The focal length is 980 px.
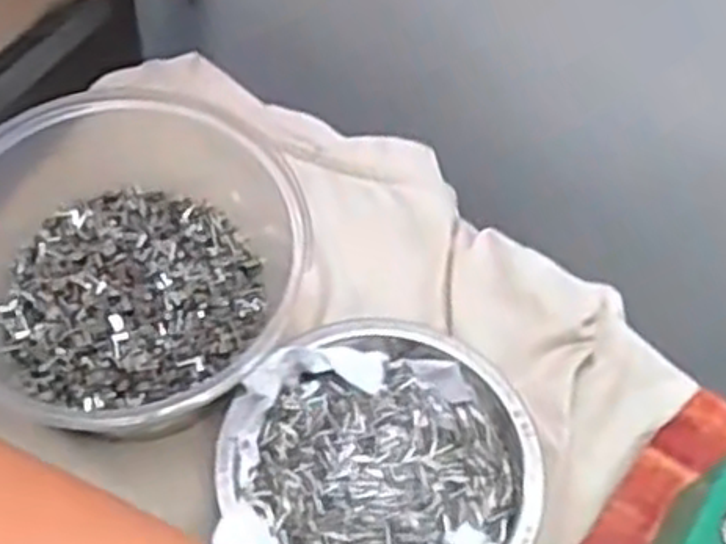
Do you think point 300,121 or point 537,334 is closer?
point 537,334

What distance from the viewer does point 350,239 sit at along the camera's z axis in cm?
45.8

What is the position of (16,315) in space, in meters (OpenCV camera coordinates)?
(-0.143, 0.018, 0.396)

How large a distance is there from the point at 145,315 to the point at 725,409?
255mm

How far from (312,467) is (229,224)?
0.11 meters

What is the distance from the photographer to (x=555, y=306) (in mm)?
430

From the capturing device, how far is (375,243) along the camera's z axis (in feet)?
1.49

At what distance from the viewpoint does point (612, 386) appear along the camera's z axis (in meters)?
0.42

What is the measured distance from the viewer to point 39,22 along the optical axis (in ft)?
1.53

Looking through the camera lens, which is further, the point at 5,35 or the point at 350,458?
the point at 5,35

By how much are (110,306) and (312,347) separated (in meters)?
0.08

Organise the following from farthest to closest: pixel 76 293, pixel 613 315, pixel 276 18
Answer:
1. pixel 276 18
2. pixel 613 315
3. pixel 76 293

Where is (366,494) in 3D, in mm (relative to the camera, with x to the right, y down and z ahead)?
(1, 89, 394)

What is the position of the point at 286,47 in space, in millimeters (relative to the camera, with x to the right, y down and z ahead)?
(-51, -148, 640)

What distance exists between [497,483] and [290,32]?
34.6cm

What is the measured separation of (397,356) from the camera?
42.2 cm

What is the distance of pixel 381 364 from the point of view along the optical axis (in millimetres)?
421

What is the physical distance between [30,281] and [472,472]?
0.646ft

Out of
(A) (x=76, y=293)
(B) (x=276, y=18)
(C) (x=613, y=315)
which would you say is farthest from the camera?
(B) (x=276, y=18)

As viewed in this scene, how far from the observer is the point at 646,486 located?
0.42 m

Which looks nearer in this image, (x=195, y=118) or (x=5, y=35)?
(x=195, y=118)

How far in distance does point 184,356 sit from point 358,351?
7.6cm

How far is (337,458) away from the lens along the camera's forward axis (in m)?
0.40
